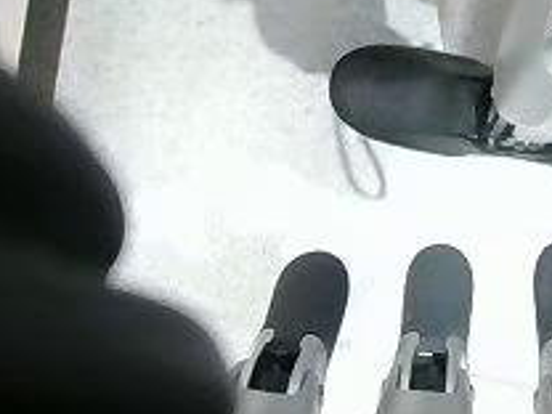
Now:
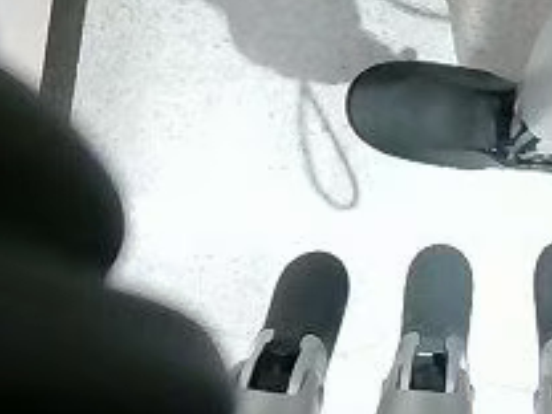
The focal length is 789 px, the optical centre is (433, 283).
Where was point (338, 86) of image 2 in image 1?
[321, 68]
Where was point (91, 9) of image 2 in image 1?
out of view
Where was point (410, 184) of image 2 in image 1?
[391, 169]
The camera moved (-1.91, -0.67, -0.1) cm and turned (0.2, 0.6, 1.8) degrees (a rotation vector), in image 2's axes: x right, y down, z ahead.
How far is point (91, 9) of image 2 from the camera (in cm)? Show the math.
Match in image 1: out of view, so can't triangulate
Depth ~ 48.3 cm
